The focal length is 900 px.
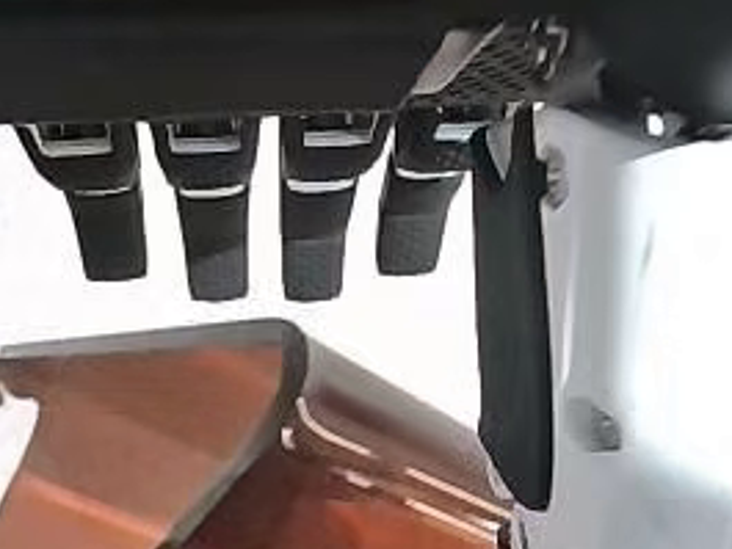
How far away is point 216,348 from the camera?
0.298m

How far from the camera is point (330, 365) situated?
0.869ft

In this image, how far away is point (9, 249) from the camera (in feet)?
1.785

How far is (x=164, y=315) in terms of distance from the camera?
614 millimetres

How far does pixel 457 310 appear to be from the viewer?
2.749ft

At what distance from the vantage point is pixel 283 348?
0.262 m
